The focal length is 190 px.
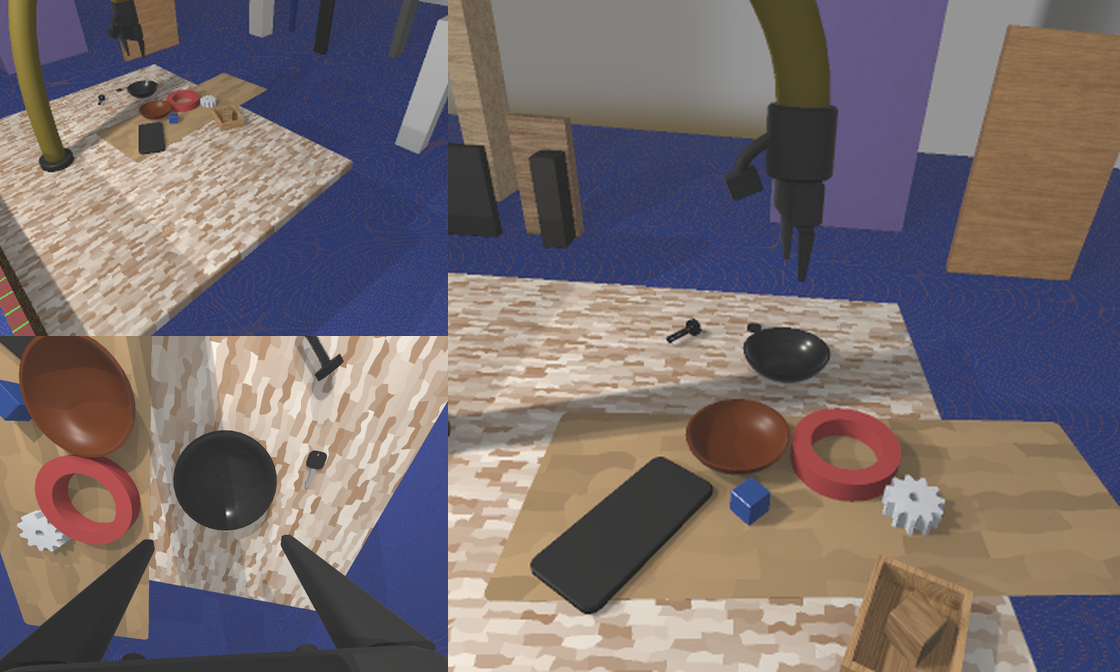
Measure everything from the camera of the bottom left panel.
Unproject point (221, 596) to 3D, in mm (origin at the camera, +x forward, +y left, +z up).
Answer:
(1157, 15, -564)

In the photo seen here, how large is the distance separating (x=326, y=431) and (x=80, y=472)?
282mm

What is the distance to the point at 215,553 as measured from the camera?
28.2cm

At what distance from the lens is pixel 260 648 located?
1329mm

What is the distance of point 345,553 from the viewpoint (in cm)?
27.6

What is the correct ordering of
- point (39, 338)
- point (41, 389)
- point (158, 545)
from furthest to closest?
point (158, 545) → point (41, 389) → point (39, 338)

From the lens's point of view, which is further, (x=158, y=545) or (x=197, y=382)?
(x=158, y=545)

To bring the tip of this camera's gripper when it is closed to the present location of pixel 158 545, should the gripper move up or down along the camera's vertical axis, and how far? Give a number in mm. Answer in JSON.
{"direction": "down", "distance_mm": 40}

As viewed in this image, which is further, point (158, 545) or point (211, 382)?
point (158, 545)

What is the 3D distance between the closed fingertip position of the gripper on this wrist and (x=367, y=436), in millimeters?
223

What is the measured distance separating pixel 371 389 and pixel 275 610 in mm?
1270

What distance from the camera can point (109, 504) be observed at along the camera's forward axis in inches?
10.05

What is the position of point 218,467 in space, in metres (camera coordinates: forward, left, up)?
(0.229, 0.006, 0.044)

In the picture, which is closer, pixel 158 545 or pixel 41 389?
pixel 41 389

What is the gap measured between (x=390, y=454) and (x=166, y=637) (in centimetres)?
157.8

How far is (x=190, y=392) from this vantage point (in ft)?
0.669

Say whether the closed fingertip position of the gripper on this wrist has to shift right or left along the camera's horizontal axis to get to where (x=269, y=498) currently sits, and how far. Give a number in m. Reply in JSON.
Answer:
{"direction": "right", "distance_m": 0.054}

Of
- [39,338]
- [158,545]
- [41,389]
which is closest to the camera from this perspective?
[39,338]

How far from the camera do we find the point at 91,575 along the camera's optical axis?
0.303 m

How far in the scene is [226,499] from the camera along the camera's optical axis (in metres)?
0.245

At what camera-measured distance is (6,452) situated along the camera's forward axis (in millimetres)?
233

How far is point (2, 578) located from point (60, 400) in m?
1.602

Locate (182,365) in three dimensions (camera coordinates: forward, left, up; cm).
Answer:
(19.5, 4.2, 14.3)

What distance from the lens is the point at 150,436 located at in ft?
0.728

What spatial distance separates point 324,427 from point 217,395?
4.90 inches

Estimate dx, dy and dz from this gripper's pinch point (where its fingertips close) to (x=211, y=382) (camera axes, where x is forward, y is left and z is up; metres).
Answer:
(0.098, 0.011, 0.149)

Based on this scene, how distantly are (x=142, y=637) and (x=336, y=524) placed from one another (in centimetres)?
39.0
